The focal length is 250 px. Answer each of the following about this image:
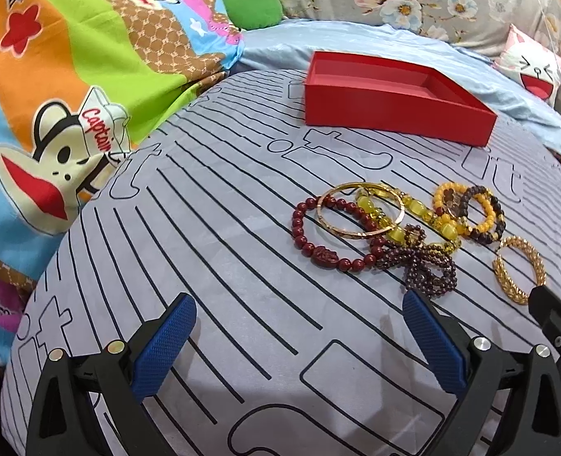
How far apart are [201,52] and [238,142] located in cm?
38.7

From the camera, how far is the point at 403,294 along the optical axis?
0.436 ft

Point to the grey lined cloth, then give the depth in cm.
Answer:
(214, 238), 16.9 cm

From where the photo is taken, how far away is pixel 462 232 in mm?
156

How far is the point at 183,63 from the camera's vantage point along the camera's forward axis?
1.323ft

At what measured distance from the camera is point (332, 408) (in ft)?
0.315

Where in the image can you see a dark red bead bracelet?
(325,238)

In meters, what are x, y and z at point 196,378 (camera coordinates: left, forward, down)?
(0.044, 0.108, 0.077)

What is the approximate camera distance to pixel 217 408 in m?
0.098

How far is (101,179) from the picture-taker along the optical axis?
11.18 inches

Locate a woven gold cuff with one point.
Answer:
(517, 269)

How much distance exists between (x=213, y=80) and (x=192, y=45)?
0.121m

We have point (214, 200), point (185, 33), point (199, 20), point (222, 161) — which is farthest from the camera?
point (199, 20)

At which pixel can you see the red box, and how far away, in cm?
(395,109), 22.9 cm

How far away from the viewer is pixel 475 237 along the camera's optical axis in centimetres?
14.9

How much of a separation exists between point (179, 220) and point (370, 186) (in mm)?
149

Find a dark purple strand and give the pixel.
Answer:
(424, 263)

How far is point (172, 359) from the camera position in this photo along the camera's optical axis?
8.8 cm

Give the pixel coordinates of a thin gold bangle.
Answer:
(360,212)

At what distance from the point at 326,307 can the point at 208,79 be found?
476 millimetres

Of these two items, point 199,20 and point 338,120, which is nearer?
point 338,120

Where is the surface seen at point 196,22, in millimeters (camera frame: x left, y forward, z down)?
(211, 430, -482)

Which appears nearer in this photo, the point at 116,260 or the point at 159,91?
the point at 116,260
